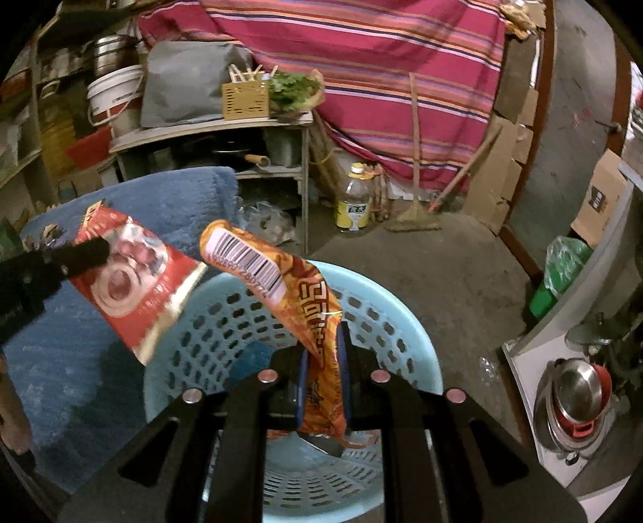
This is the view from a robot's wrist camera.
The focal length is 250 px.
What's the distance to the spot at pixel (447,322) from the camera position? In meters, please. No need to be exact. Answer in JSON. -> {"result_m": 0.82}
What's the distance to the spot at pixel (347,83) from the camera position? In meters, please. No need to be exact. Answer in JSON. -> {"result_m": 0.91}
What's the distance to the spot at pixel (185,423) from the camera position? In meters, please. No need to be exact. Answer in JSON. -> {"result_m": 0.05}
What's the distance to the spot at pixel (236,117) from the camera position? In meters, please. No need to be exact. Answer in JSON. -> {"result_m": 0.67}
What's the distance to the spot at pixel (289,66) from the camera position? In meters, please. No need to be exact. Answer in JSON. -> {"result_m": 0.82}
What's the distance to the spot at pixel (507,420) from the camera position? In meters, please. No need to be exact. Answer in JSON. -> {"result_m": 0.52}
